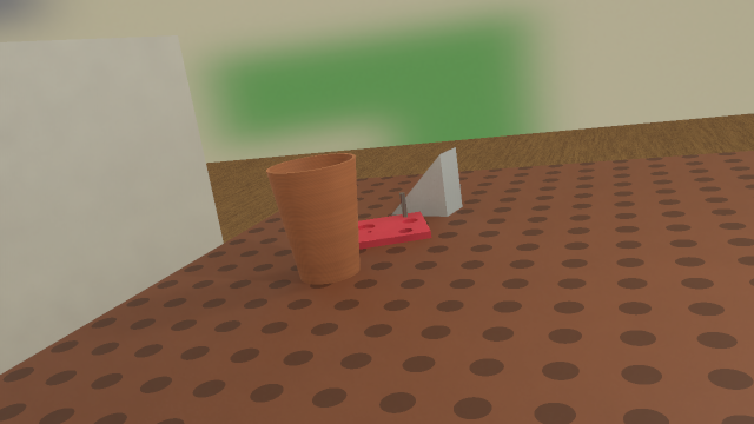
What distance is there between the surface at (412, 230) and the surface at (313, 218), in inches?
Approximately 6 in
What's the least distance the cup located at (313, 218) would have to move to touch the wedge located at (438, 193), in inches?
Approximately 6 in
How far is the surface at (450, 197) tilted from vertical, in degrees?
Approximately 1 degree
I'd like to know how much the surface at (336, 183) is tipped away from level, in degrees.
Approximately 83 degrees
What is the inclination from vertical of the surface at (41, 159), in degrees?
Approximately 0 degrees
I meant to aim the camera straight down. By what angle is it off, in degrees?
Approximately 75 degrees
